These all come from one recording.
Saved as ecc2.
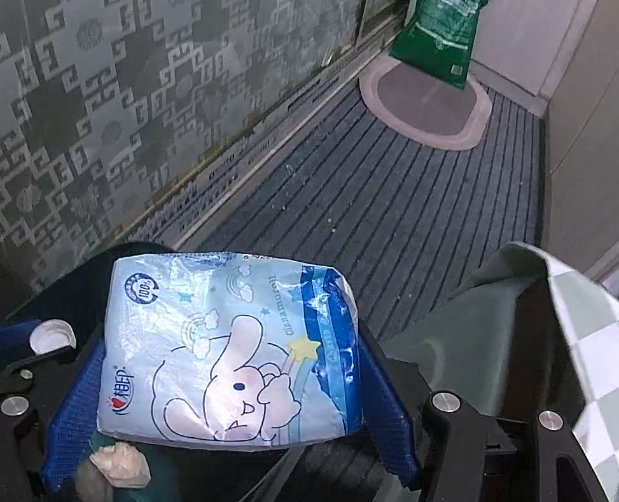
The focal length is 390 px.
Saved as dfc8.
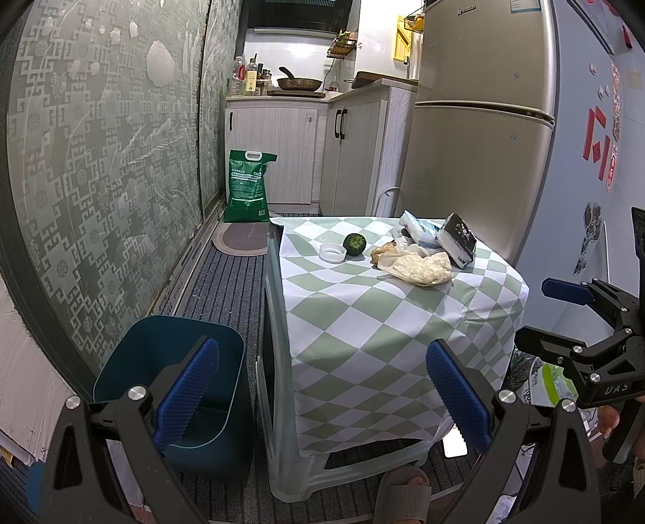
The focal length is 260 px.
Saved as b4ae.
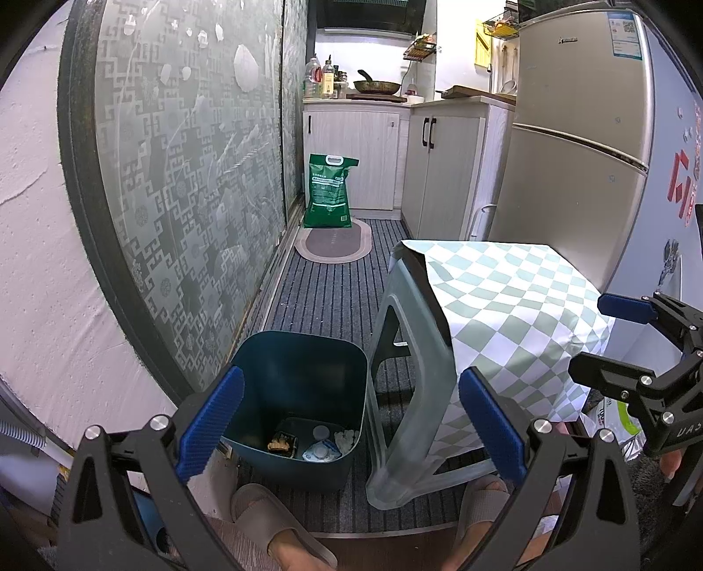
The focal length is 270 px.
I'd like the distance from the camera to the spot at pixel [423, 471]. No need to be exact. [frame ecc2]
3 inches

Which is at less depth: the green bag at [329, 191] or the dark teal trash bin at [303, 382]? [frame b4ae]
The dark teal trash bin

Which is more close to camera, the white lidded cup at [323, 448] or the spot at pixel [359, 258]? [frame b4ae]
The white lidded cup at [323, 448]

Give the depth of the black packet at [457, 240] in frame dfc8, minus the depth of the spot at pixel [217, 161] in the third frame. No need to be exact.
-7 inches

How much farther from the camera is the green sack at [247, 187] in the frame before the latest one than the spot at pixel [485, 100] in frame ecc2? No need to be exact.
10 inches

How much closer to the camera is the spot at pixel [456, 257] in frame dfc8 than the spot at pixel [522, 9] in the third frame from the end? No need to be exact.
25 inches

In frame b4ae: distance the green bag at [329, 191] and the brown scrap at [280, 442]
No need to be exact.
49 inches

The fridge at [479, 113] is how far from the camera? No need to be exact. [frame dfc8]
13 inches

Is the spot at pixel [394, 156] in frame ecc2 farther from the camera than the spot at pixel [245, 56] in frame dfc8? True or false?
False

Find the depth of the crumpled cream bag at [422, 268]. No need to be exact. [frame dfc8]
9 inches

